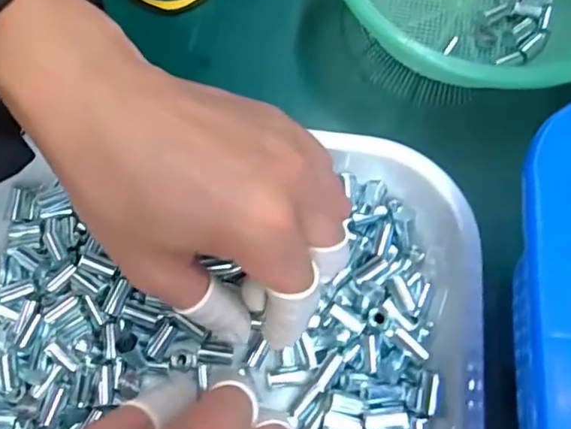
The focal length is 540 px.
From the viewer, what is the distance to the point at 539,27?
12.50 inches

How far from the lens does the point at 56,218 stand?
27.1 centimetres

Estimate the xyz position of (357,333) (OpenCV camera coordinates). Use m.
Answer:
(0.031, 0.054, 0.258)

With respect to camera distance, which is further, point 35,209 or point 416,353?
point 35,209

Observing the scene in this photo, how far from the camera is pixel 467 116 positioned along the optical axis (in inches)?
12.95

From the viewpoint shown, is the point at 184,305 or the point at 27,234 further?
the point at 27,234

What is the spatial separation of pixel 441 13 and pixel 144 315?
245 millimetres

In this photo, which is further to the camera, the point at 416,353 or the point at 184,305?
the point at 416,353

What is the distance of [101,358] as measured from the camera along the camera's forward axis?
247 mm

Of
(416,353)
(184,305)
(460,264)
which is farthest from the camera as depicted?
(460,264)

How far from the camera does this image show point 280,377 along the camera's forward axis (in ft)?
0.845

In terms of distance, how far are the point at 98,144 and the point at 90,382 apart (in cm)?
12.7

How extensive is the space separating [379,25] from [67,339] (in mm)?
212

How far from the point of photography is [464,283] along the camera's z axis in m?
0.272

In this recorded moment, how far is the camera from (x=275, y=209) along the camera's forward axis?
0.176 metres

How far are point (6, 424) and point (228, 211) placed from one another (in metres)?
0.152

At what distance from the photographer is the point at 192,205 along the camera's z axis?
17.1 cm

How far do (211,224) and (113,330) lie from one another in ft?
0.364

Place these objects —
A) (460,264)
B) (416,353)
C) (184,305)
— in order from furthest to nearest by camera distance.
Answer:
(460,264)
(416,353)
(184,305)

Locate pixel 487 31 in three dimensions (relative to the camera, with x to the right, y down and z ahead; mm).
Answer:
(116, -108, 323)

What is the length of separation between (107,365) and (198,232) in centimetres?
10.9

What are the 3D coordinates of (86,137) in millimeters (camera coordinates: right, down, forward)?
(-65, -25, 170)

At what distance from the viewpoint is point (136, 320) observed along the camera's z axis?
252 millimetres
